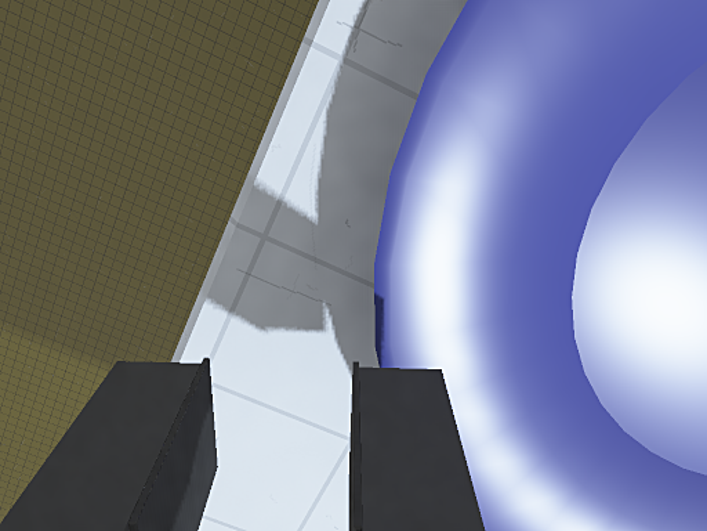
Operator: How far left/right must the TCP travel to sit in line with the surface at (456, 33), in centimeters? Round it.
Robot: right by 3
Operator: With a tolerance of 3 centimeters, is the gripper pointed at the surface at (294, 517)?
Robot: No
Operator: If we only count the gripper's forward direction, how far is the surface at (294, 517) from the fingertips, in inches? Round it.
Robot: 1
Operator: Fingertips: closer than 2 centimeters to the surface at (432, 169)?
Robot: No
